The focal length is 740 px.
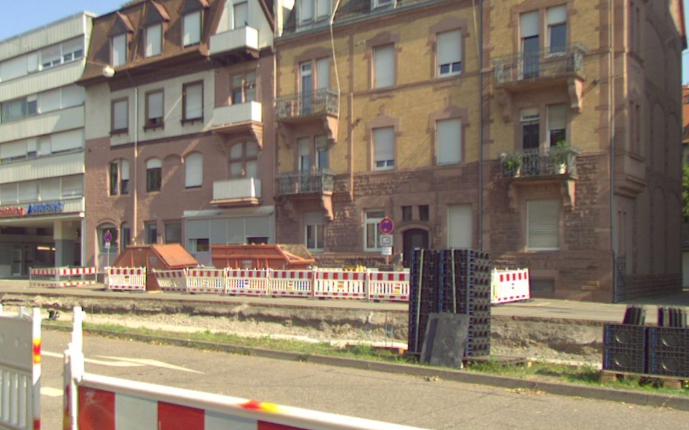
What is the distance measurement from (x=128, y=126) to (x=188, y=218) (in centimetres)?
720

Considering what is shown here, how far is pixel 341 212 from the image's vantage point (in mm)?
32847

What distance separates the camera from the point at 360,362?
8.84 metres

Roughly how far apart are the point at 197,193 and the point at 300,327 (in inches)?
778

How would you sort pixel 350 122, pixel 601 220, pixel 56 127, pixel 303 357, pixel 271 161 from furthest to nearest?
pixel 56 127 → pixel 271 161 → pixel 350 122 → pixel 601 220 → pixel 303 357

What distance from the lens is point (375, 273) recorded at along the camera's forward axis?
29.4 meters

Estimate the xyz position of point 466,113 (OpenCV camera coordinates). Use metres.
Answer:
(4.62, -3.83, 30.02)

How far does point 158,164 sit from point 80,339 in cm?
2898

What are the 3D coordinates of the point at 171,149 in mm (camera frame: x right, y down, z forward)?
(-9271, -3466, 38746)

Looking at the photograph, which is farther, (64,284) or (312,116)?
(64,284)

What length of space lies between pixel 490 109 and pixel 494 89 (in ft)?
3.10

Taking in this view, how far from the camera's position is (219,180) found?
36776 mm

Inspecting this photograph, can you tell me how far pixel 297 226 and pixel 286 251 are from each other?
3.15 metres

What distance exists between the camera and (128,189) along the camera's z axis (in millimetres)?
40440

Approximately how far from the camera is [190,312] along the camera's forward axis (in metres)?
21.6

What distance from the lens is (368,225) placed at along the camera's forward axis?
106 feet

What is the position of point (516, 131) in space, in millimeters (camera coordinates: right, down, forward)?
(6225, -2967, 28784)

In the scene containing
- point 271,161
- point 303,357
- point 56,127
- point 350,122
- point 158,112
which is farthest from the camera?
point 56,127

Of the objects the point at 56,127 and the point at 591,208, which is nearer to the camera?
the point at 591,208

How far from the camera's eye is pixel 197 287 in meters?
29.9

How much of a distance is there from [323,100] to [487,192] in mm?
8636

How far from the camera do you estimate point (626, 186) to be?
27431mm

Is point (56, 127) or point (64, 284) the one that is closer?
point (64, 284)
